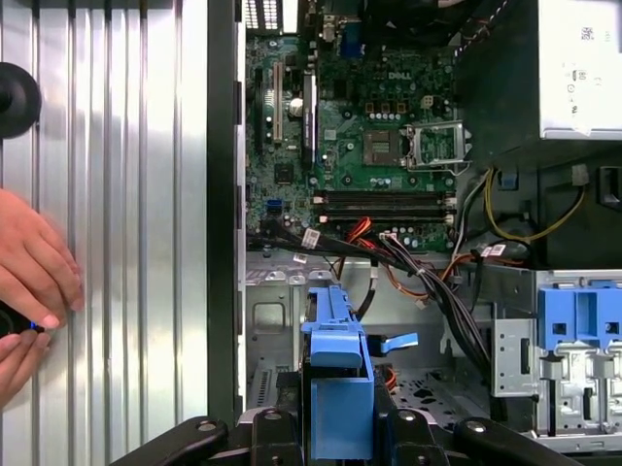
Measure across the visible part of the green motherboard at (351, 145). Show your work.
Actual size ≈ 18.7 cm
Endpoints: (351, 58), (351, 221)
Size in pixels = 221 - 58 = 163 px
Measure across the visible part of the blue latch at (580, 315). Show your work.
Actual size ≈ 4.1 cm
Endpoints: (579, 287), (581, 340)
Size in pixels = √((581 - 579)² + (340 - 287)²) = 53 px
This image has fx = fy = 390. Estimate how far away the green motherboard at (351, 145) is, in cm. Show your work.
Distance = focal length · actual size / size in pixels = 390 · 18.7 / 163 = 44.7 cm
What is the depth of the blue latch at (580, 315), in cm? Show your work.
Distance = focal length · actual size / size in pixels = 390 · 4.1 / 53 = 30.2 cm
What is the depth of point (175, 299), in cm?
43.7
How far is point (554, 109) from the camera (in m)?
0.308
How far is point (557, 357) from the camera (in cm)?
29.8
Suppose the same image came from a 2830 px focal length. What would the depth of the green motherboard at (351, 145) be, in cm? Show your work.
Distance = focal length · actual size / size in pixels = 2830 · 18.7 / 163 = 324.7 cm
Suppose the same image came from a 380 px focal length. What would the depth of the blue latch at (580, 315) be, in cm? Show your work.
Distance = focal length · actual size / size in pixels = 380 · 4.1 / 53 = 29.4 cm
